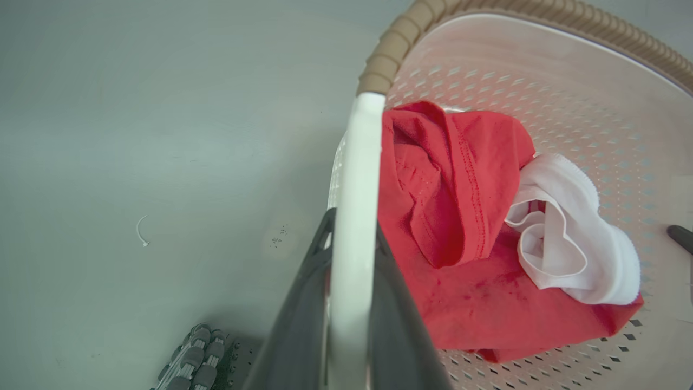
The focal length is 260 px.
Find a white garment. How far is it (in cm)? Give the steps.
Location: (568, 244)
Edge pixels: (524, 269), (601, 218)
Apparent size = √((601 − 524)² + (269 − 218)²) = 92 px
Physical size ≈ 6.0 cm
Depth = focal length × physical size / apparent size = 260 × 6.0 / 92 = 17.0 cm
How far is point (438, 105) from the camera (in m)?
0.19
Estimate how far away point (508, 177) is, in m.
0.19
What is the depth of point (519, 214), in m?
0.21
